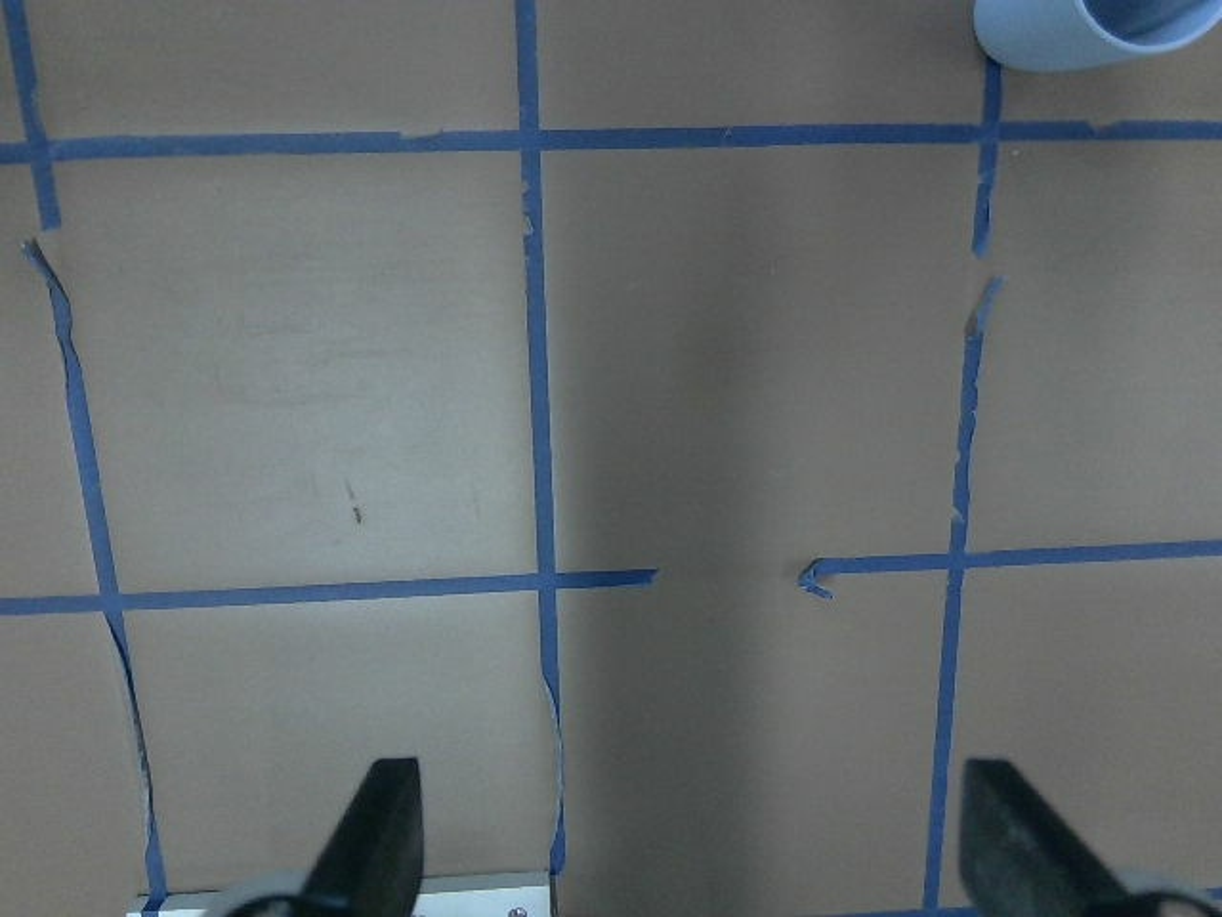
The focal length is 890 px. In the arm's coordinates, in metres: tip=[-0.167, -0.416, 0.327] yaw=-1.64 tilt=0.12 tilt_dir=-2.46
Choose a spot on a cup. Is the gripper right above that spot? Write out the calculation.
Cup: at (1062, 33)
Where the gripper would land: (593, 446)
Error right in the picture ≈ 0.201 m
Error up in the picture ≈ 0.188 m
Picture right, in the arm's axes = (cos(yaw), sin(yaw)) = (cos(-1.64), sin(-1.64)) = (-0.069, -0.998)
Picture up, in the arm's axes = (-sin(yaw), cos(yaw)) = (0.998, -0.069)
Move = error right × picture right + error up × picture up = 0.201 × (-0.069, -0.998) + 0.188 × (0.998, -0.069) = (0.174, -0.214) m
Goal = tip + move = (-0.167, -0.416) + (0.174, -0.214) = (0.007, -0.630) m
Distance to move = √(0.174² + (-0.214)²) = 0.276 m
Lined up (within 0.02 m)? 0.276 ≥ 0.02, so no
